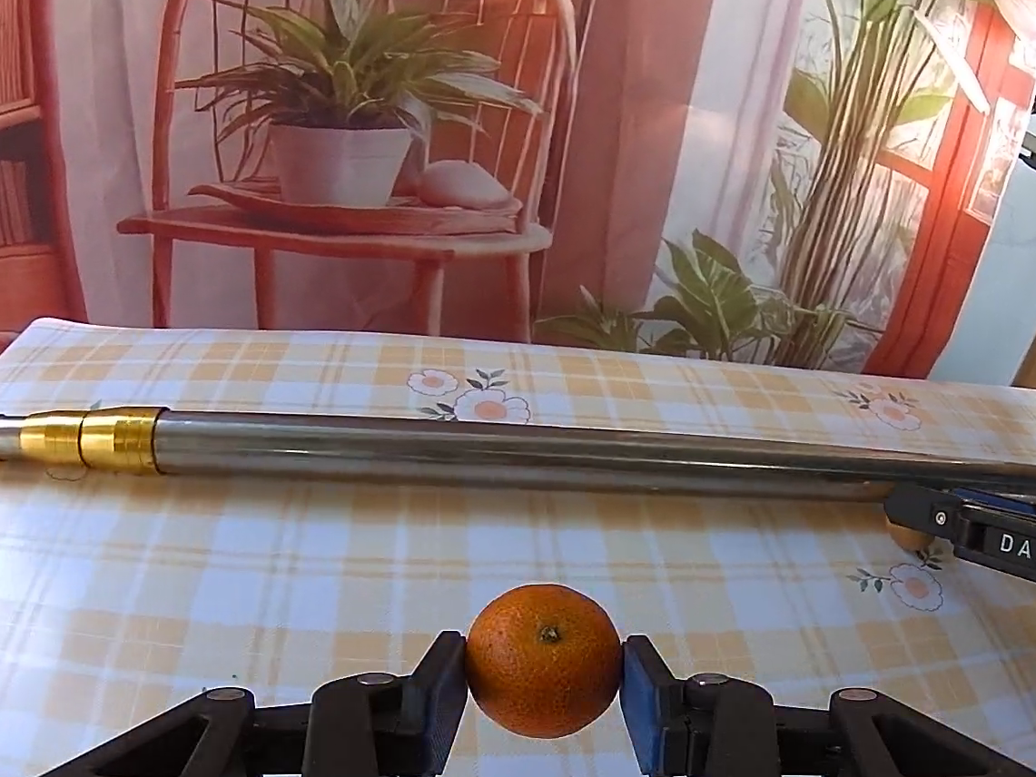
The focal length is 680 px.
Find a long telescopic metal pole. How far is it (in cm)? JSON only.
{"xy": [145, 441], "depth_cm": 25.9}
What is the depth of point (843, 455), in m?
0.309
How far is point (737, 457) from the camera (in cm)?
30.0
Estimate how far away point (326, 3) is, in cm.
47.7
